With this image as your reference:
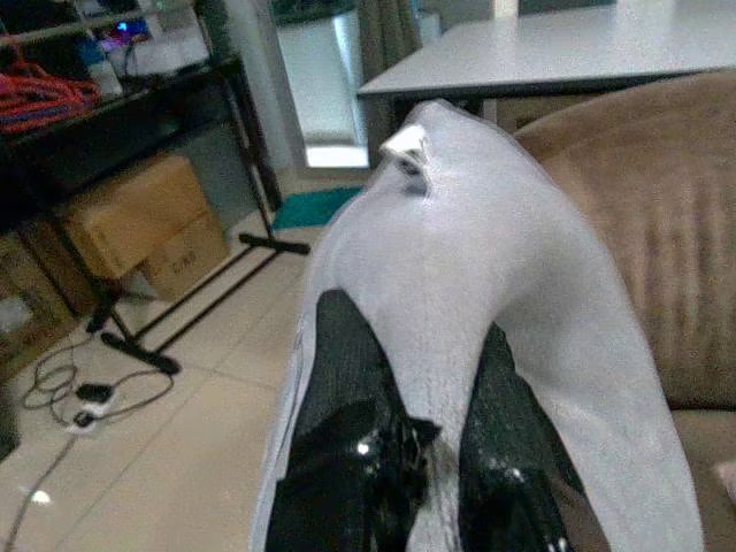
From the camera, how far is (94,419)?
1.163 metres

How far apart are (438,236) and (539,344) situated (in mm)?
39

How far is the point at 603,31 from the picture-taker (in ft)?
2.874

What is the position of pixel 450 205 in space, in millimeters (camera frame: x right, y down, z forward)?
(15, -12, 86)

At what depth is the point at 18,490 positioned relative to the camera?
3.546ft

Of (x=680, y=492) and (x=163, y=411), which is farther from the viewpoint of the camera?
(x=163, y=411)

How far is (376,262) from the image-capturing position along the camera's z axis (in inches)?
3.10

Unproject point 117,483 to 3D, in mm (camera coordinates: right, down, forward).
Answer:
(-565, 474, 1048)

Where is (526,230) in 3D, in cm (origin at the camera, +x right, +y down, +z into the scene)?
(3.0, -0.8, 9.1)

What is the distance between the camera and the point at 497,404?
6.1 centimetres

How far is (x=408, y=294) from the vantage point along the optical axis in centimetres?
7.0

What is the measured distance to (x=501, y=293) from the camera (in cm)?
7.7

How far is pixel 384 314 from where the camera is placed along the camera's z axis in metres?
0.070

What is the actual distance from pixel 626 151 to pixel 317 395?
22.72 inches

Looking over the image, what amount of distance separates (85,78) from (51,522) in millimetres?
1103

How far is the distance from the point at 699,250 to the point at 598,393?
1.720 feet

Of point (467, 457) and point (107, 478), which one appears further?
point (107, 478)

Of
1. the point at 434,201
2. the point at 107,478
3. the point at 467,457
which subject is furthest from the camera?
the point at 107,478

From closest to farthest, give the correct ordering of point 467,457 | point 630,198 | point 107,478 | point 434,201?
1. point 467,457
2. point 434,201
3. point 630,198
4. point 107,478

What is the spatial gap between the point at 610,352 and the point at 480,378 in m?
0.059

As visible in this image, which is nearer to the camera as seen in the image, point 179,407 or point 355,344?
point 355,344

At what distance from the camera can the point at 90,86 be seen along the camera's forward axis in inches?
42.47

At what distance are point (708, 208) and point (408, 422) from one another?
588mm
